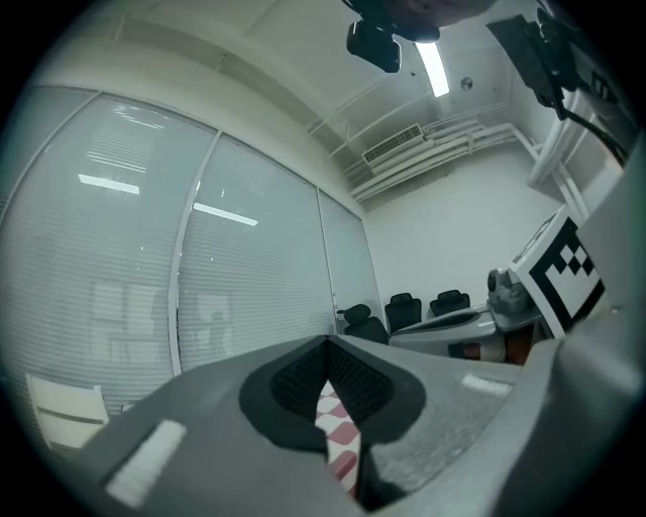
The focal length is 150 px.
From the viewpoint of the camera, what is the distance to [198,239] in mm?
600

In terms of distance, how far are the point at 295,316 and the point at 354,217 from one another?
1.671 meters

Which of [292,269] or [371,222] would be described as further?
[371,222]

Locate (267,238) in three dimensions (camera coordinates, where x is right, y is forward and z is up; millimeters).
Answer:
(-353, 917, 128)

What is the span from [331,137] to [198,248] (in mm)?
2366

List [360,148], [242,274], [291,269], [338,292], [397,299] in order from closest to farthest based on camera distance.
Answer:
[242,274], [291,269], [338,292], [397,299], [360,148]

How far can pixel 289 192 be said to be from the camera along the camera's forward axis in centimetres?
120.3

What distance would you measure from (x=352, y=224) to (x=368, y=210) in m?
0.676

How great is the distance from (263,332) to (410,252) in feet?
6.523

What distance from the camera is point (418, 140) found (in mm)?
1473

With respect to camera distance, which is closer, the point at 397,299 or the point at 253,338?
the point at 253,338

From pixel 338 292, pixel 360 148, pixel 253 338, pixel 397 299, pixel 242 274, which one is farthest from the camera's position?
pixel 360 148

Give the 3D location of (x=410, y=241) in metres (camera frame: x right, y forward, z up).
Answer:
(1.207, 1.963, 0.244)

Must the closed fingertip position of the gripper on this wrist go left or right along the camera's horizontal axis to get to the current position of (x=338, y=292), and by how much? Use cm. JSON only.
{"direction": "right", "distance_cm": 11.7}

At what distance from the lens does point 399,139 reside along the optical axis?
1.511m

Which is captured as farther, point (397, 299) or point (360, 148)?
point (360, 148)

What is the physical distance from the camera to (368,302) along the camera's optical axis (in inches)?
66.71

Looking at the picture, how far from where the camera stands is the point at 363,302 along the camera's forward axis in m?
1.592

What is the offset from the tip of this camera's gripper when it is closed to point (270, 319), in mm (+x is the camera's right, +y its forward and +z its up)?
(-302, 660, -275)

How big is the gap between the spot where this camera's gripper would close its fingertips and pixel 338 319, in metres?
1.181

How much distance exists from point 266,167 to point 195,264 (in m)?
0.936

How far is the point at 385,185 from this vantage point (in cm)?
199.3

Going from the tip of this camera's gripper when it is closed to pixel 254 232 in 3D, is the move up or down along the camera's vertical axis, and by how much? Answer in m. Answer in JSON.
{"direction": "up", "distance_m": 0.212}

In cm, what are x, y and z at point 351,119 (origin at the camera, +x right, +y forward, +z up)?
(38.9, 168.7, 197.7)

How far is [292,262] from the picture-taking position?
1013mm

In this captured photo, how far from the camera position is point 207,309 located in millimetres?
553

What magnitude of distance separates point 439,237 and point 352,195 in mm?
1400
